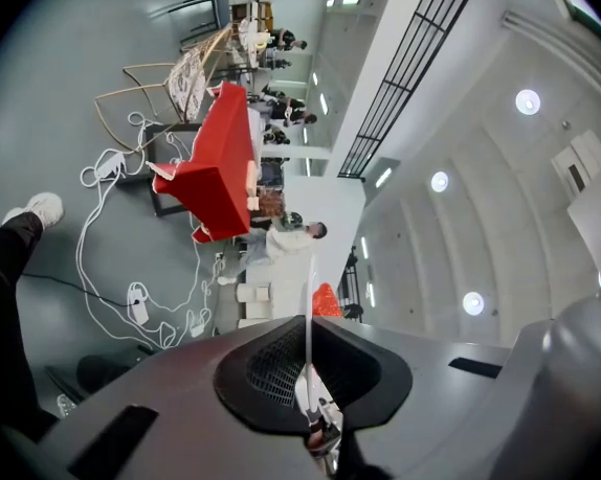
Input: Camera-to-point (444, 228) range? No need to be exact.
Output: Point (444, 228) has a depth from the camera of 12 ft.
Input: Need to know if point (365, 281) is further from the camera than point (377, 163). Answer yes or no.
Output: Yes.
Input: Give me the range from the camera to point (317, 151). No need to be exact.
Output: Point (317, 151) is at a depth of 12 ft.
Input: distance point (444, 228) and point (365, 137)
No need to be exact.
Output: Between point (444, 228) and point (365, 137), the distance is 11 ft.
